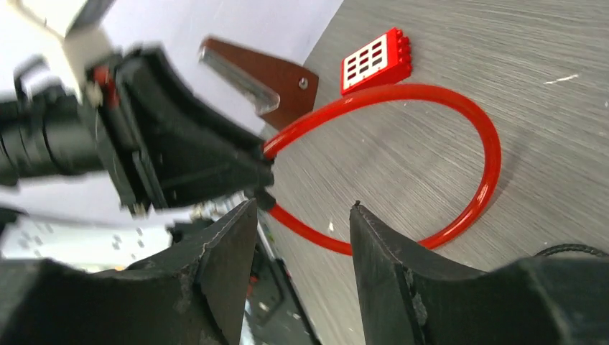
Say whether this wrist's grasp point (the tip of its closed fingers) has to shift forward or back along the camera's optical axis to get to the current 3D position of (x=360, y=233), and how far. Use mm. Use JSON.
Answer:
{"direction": "back", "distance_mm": 33}

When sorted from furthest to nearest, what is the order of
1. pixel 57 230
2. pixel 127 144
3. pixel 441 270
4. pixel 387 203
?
pixel 57 230, pixel 387 203, pixel 127 144, pixel 441 270

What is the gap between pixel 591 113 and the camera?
0.824ft

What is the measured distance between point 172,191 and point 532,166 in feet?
0.98

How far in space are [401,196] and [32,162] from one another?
1.084 feet

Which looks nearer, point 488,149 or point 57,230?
point 488,149

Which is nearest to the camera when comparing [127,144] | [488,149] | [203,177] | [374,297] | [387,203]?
[374,297]

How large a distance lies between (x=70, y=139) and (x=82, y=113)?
31mm

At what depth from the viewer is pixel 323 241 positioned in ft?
0.99

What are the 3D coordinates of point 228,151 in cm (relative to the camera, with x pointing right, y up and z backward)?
(-5.4, 1.5, -21.6)

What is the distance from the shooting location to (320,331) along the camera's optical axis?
0.39 m

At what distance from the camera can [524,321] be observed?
35 millimetres

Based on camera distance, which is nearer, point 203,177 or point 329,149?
point 203,177

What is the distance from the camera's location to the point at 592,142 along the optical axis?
0.24m

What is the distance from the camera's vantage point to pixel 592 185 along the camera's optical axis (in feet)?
0.78

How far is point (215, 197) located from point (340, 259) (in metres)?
0.22

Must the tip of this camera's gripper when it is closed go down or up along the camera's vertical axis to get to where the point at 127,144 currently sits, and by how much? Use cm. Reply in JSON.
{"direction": "up", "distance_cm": 3.5}

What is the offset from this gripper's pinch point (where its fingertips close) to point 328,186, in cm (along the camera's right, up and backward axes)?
(3.6, -0.2, -30.9)

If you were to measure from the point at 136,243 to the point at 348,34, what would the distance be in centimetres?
47.1

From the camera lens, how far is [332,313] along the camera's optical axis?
0.38 m

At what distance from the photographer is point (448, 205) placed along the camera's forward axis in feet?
1.04

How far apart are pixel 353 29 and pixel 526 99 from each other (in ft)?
1.07

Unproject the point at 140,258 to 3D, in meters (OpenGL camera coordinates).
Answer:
(-0.217, -0.111, -0.404)

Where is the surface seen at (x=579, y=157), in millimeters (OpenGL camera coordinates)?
(220, 13, -248)

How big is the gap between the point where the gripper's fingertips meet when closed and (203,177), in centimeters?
10.2

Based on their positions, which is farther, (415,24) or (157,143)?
(415,24)

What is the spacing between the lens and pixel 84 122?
0.17m
